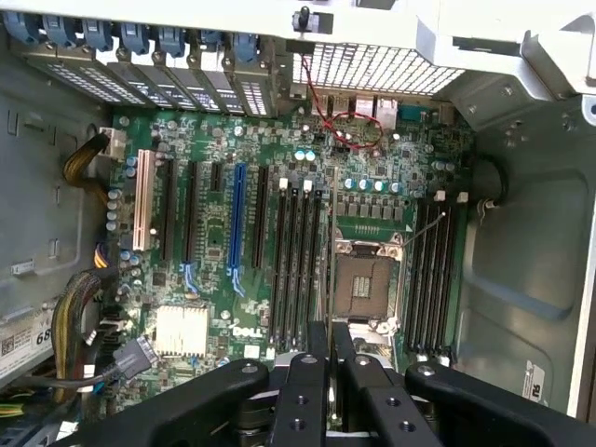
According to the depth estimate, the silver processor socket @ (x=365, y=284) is 33.6 cm from the camera.
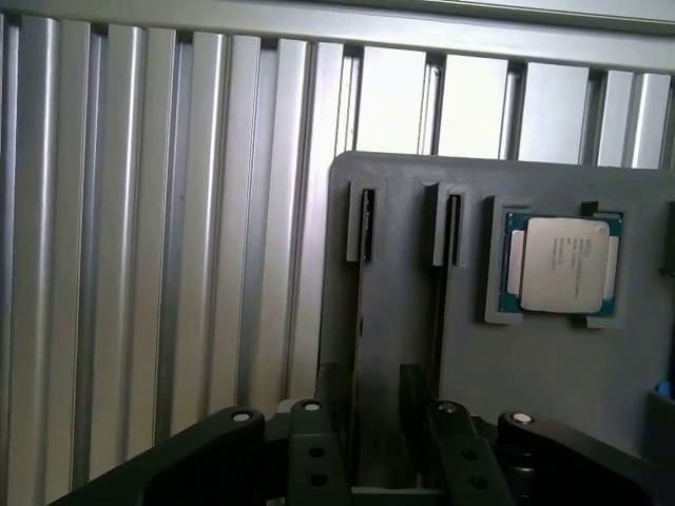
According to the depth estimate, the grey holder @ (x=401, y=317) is 19.8 cm from the camera.
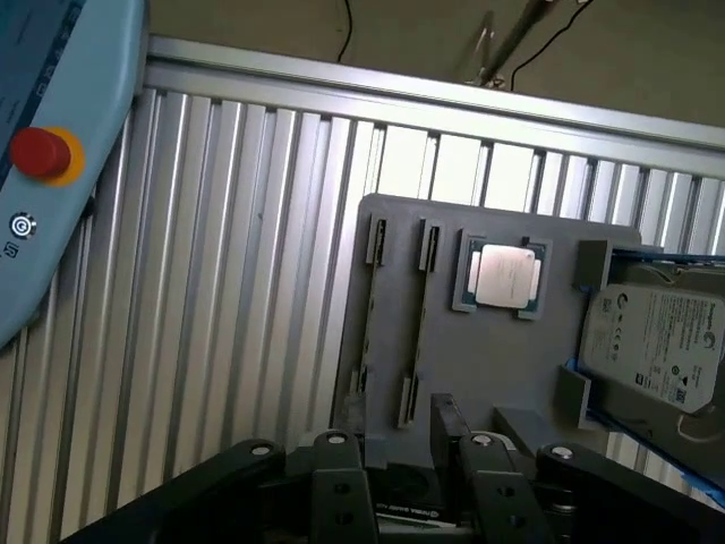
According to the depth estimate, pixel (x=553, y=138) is 32.7 cm from the camera.
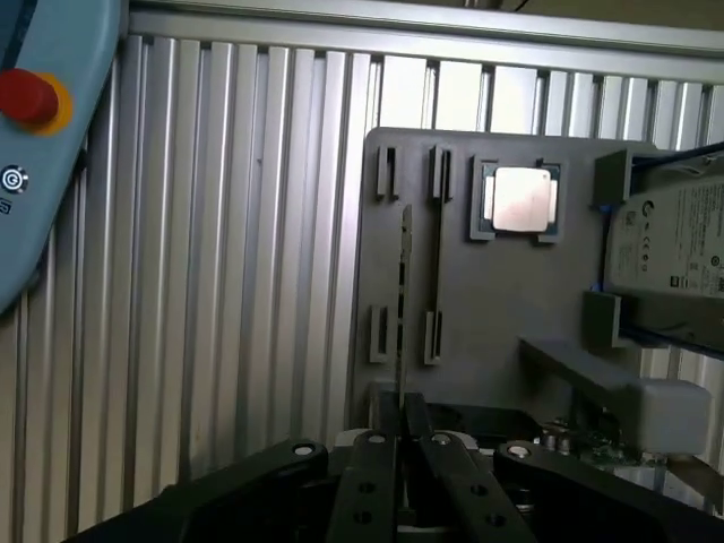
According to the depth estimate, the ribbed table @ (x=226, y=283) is 31.7 cm from the camera.
